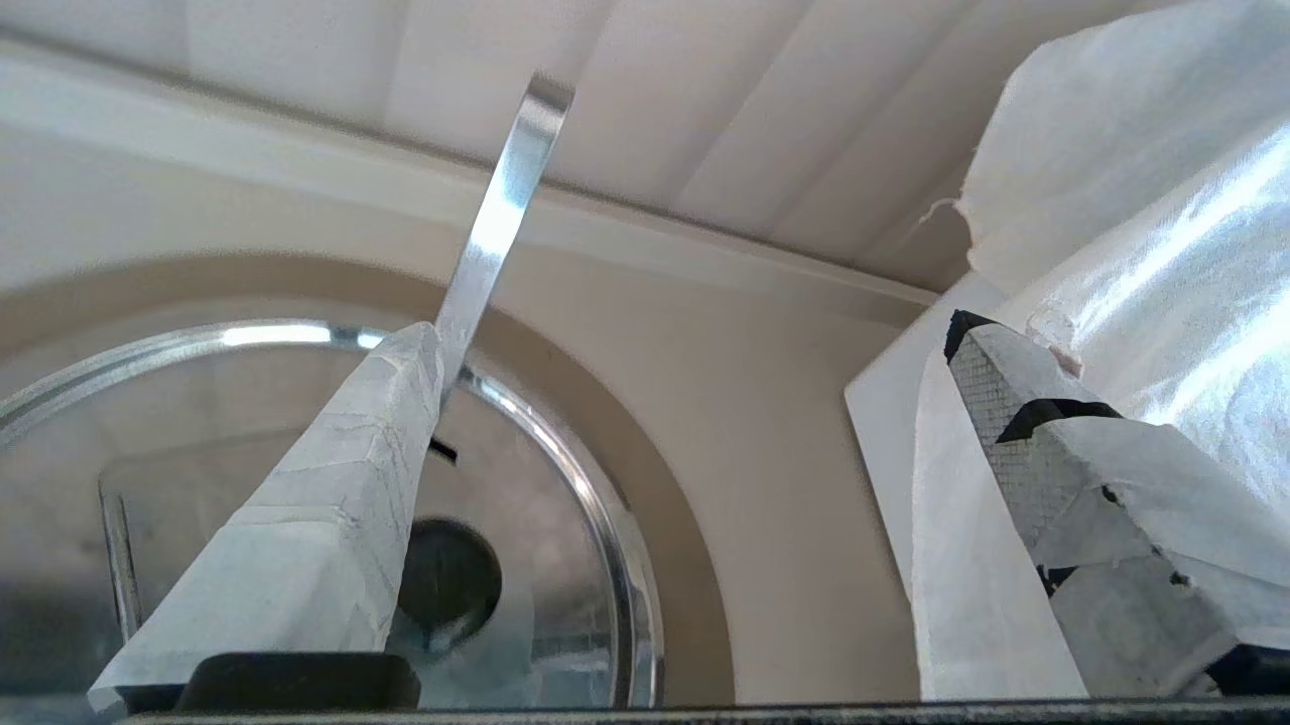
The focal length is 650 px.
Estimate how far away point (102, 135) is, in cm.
25.9
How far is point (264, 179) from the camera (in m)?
0.286
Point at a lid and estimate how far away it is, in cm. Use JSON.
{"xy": [544, 544], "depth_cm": 26.1}
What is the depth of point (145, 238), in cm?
25.0
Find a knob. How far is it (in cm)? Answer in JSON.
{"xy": [453, 580], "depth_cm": 22.6}
